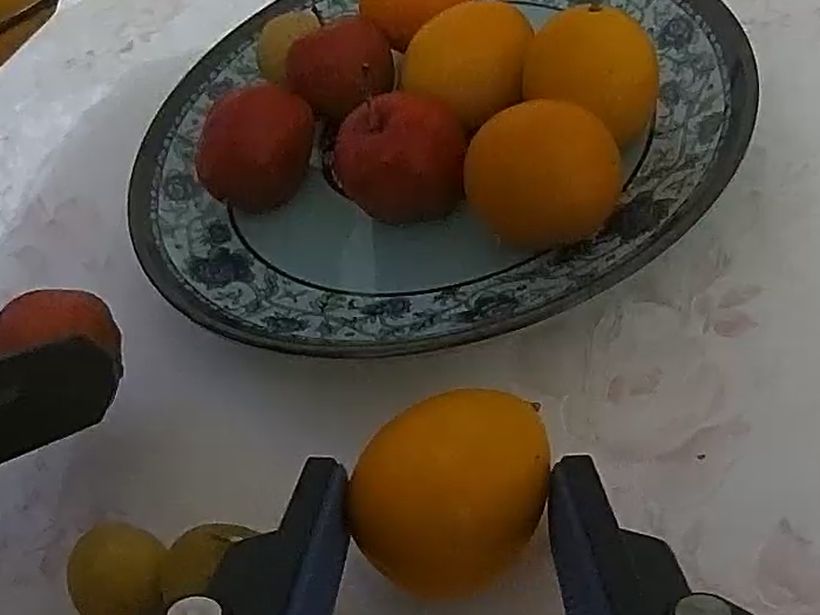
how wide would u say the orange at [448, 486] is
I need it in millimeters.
37 mm

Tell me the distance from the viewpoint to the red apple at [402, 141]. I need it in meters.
0.158 m

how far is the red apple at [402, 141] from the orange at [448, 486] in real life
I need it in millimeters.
80 mm

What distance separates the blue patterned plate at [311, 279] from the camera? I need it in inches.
6.8 in

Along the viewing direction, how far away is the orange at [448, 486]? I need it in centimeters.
10.9 cm

